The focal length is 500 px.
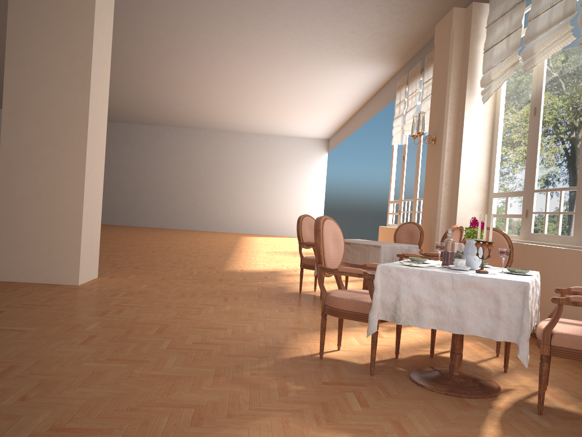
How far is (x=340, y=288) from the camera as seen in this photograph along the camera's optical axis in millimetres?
3506

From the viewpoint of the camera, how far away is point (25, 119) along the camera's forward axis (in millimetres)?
5335

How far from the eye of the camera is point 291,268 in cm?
849

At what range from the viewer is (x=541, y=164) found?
15.5 ft

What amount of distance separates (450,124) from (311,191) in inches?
567

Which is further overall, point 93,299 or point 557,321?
point 93,299

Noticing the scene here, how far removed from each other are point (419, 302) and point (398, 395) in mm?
507

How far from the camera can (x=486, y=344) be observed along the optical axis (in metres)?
4.00

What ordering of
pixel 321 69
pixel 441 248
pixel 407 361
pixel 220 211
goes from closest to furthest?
pixel 441 248
pixel 407 361
pixel 321 69
pixel 220 211

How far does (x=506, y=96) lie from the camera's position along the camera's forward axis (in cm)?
550

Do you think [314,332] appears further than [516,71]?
No

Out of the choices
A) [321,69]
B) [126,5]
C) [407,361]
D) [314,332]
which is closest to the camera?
[407,361]

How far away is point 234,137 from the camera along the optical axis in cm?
2001

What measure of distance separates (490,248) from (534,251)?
2135mm

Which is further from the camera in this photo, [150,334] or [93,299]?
[93,299]

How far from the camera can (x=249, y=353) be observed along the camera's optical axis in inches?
130

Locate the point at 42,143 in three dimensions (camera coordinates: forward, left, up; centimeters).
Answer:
(535, 264, 86)

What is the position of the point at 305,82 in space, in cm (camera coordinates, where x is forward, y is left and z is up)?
(1180, -34, 332)

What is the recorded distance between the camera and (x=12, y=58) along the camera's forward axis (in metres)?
5.31

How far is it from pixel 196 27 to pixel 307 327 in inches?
252

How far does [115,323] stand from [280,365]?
1.50m

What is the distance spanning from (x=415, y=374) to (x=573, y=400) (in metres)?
0.86

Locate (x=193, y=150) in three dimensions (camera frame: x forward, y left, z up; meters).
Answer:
(19.91, 3.85, 2.92)
